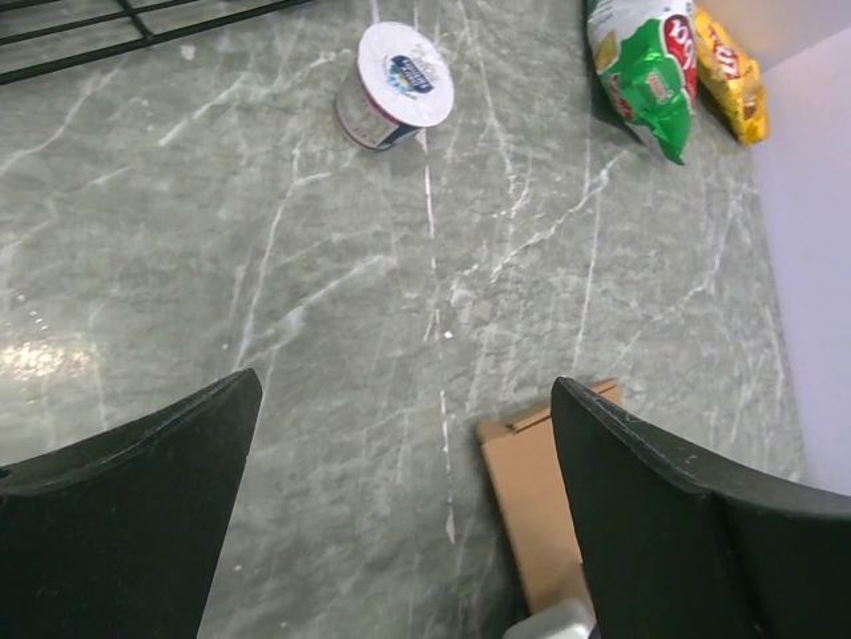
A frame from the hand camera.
In the approach direction, what's the distance between the fingertips and the plain brown corrugated cardboard box @ (519, 445)?
The plain brown corrugated cardboard box @ (519, 445): 97 millimeters.
In order to align with the plain brown corrugated cardboard box @ (519, 445), should the arm translate left or right?
I'd say right.
How far left or right of the fingertips is the black base rail @ (31, 23)?
I'd say 211 millimeters to the left.
In gripper-forward terms, how far away is the black base rail @ (31, 23) from the tips?
The black base rail @ (31, 23) is 220 millimeters ahead.
